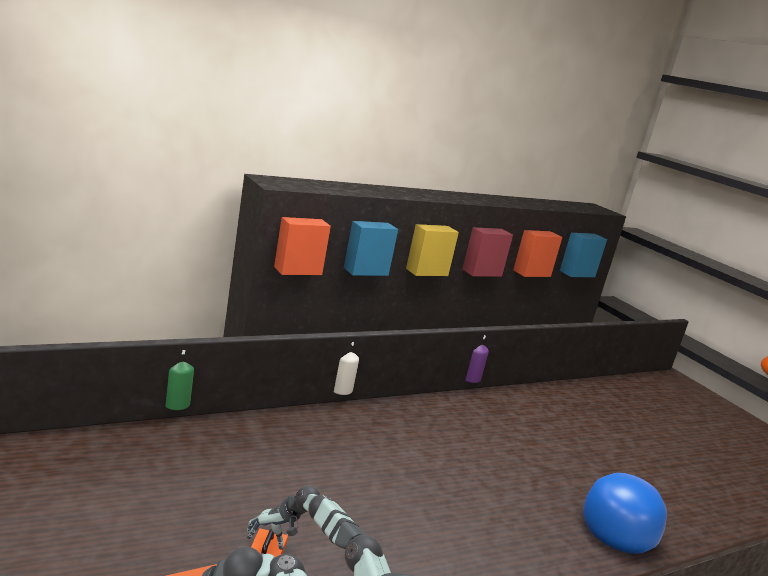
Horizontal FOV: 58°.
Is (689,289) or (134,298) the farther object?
(689,289)

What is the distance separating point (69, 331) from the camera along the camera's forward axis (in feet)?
13.25

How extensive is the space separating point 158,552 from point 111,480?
0.36 m

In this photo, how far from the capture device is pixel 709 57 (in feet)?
16.44

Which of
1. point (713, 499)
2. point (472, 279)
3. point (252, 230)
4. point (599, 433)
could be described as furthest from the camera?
point (472, 279)

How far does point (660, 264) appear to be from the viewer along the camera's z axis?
5374 mm

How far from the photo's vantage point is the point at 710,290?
5.01 metres

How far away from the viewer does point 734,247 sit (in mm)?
4849

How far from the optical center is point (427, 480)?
2557mm

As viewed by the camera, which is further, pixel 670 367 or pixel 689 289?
pixel 689 289

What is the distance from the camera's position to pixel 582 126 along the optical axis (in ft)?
17.44

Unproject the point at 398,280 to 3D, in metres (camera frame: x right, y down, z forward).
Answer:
(0.093, -0.048, 4.437)

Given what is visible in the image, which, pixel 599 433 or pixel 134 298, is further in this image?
pixel 134 298

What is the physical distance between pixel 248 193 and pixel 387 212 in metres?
0.84

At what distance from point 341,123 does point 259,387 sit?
216.7 centimetres

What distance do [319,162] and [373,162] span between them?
38.9cm

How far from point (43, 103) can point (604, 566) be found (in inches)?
131.35

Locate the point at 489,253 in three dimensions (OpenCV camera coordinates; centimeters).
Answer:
(69.7, -22.8, 455.1)

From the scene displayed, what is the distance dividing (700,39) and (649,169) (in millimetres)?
997

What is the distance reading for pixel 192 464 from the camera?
2374 mm

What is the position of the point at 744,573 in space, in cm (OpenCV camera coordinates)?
(147.8, 117.1, 282.6)

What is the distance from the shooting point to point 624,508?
235.5 centimetres

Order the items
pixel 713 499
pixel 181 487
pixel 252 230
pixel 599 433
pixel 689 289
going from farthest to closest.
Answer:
pixel 689 289
pixel 252 230
pixel 599 433
pixel 713 499
pixel 181 487
